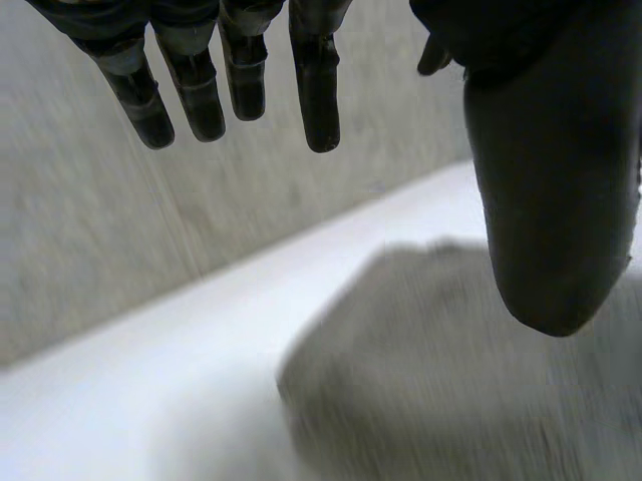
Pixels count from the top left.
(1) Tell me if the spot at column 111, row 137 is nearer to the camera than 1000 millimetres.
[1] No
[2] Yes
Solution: [2]
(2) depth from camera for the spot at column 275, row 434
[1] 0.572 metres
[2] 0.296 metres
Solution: [2]
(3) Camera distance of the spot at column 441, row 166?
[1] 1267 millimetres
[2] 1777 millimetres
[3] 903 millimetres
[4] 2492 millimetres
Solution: [3]
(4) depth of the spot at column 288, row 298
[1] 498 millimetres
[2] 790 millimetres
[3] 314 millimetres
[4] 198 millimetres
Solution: [1]
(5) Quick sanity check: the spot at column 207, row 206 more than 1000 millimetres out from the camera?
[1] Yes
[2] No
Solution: [2]
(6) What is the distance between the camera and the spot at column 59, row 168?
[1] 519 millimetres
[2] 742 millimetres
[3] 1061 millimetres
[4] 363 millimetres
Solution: [1]
